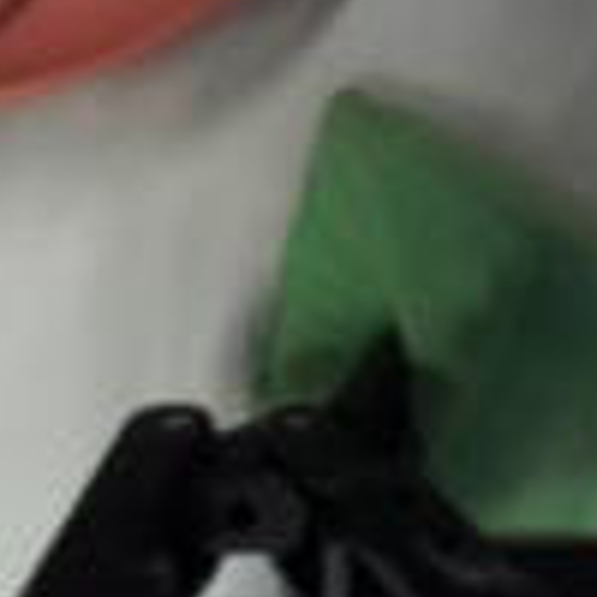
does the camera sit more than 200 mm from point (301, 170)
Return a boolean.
false
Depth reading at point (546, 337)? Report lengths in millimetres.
120 mm
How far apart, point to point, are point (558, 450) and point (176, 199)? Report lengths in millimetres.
105 mm
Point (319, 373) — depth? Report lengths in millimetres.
155 mm
